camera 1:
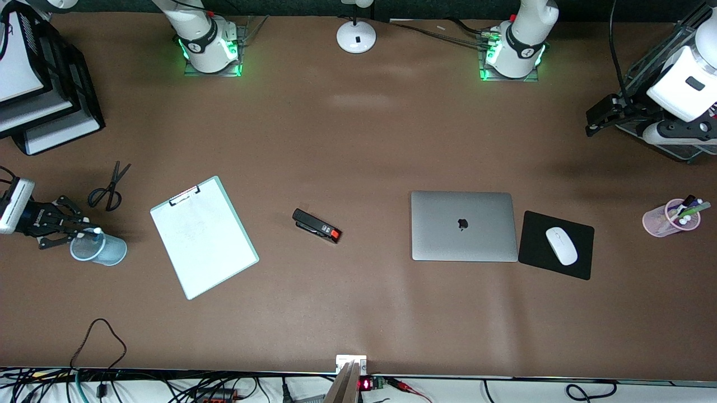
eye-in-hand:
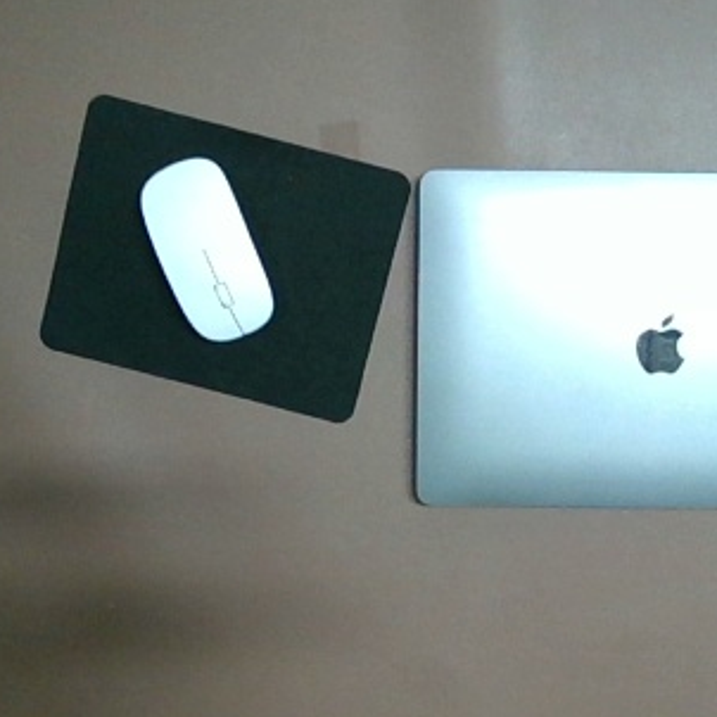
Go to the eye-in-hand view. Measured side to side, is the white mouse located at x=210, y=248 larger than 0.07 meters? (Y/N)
N.
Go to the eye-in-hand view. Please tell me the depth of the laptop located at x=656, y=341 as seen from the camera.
0.581 meters.
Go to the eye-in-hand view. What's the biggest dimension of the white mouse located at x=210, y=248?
0.114 meters.
